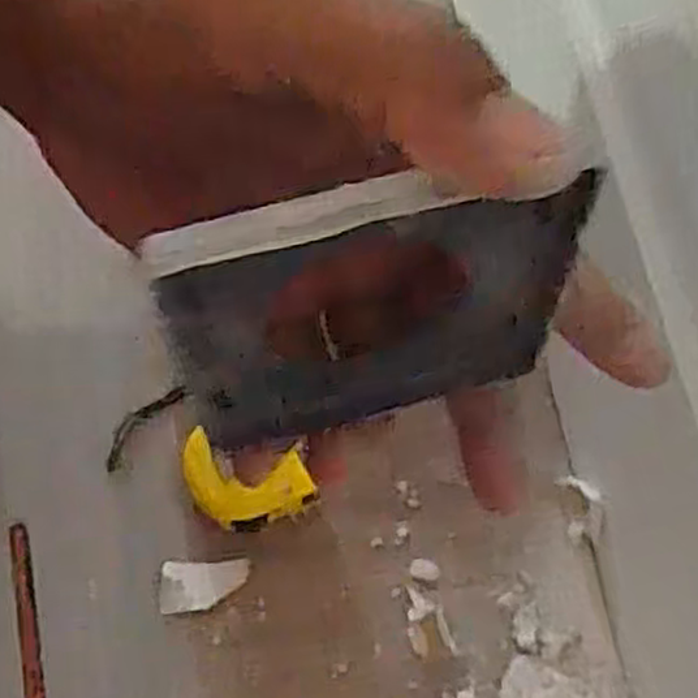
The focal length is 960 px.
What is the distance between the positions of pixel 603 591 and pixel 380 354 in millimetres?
468

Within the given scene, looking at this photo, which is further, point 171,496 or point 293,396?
point 171,496

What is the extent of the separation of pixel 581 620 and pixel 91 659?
323 millimetres

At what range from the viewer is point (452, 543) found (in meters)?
0.654

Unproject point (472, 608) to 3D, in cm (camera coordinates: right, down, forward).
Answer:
(8.1, 17.3, 63.4)

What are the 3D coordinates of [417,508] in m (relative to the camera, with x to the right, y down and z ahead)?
(0.047, 0.111, 0.664)

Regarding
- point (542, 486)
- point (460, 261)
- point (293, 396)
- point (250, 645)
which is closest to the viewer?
point (460, 261)

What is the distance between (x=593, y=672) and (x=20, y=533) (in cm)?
39.2

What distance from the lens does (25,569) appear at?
62.9 centimetres

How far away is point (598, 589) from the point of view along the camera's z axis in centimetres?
64.2

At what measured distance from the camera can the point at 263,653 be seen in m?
0.609

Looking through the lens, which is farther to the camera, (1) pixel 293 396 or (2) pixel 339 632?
(2) pixel 339 632

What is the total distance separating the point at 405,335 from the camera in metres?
0.225

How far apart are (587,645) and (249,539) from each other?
23.4cm

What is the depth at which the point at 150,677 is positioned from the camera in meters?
0.598

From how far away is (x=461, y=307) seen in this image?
22.0 cm

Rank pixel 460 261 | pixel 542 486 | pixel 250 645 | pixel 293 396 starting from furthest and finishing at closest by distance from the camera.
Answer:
pixel 542 486 → pixel 250 645 → pixel 293 396 → pixel 460 261

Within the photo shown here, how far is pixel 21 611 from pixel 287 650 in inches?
7.08

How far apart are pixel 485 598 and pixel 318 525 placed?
0.121 m

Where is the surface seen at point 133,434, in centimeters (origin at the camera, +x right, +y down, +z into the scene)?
(-15.4, 6.1, 67.4)

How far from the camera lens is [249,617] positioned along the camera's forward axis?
61.8 centimetres

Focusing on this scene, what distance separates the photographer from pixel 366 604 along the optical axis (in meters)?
0.630

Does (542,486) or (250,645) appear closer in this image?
(250,645)
